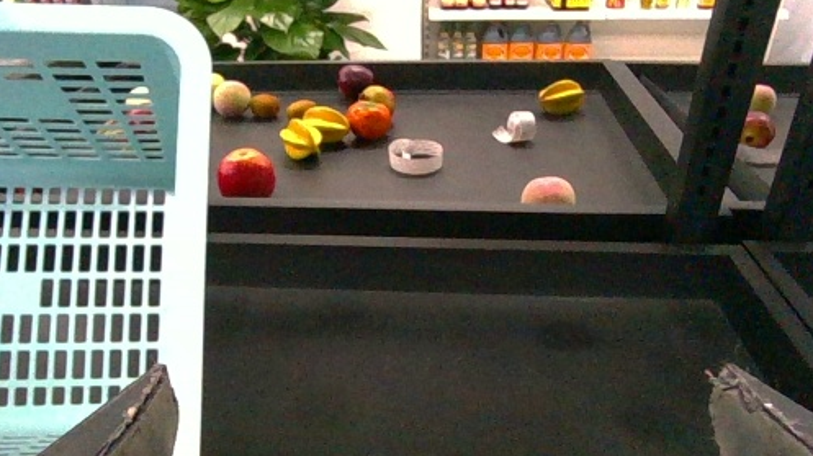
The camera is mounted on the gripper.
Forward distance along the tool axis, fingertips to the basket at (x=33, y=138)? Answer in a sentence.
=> Moving straight along its axis, the tool tip reaches the level of the basket at (x=33, y=138) after 0.333 meters.
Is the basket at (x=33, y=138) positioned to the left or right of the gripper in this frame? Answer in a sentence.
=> To bring the tool in line with the basket at (x=33, y=138), nudge it left.
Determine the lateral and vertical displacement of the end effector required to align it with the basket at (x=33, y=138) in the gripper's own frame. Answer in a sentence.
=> Aligning the claw with the basket at (x=33, y=138) in the gripper's frame takes 0.240 meters left and 0.092 meters down.
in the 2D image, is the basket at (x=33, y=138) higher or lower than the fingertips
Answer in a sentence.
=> The basket at (x=33, y=138) is higher in the 2D image.
